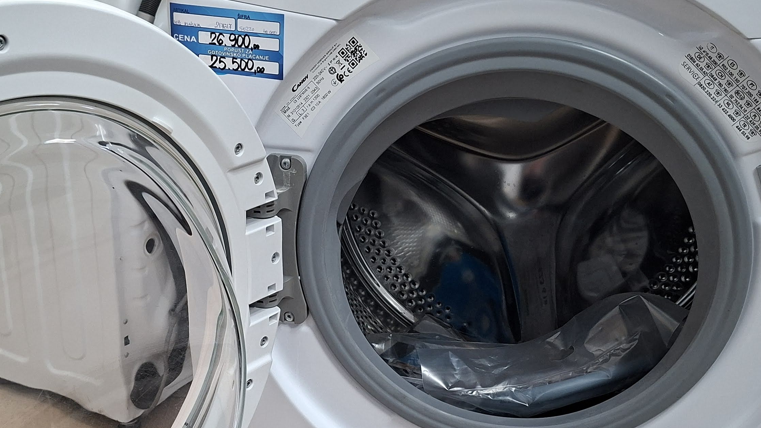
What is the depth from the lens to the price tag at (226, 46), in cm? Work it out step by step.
Edge pixels: (170, 31), (283, 43)
True size across the line of sight ≈ 9.5 cm
Apparent size = √((283 − 170)² + (43 − 31)²) = 114 px
Focal length ≈ 910 px
Distance from the camera = focal length × true size / apparent size = 910 × 9.5 / 114 = 75.8 cm
